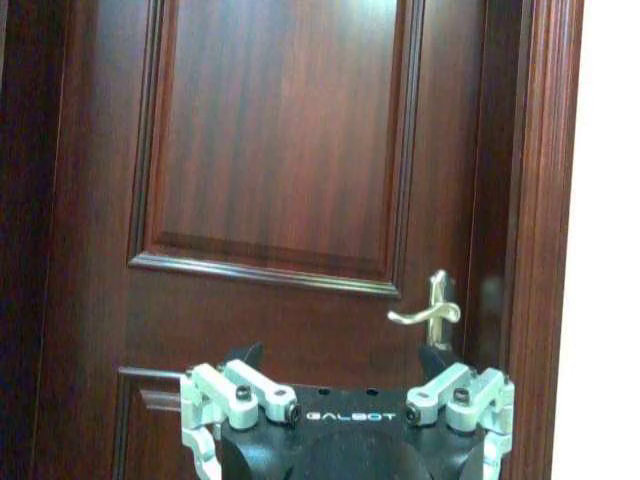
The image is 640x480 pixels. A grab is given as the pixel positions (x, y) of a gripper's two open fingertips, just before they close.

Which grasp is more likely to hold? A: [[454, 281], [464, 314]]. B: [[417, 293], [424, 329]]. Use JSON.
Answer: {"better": "B", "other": "misses"}

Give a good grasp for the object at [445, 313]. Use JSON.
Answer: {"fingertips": [[417, 298], [417, 325]]}

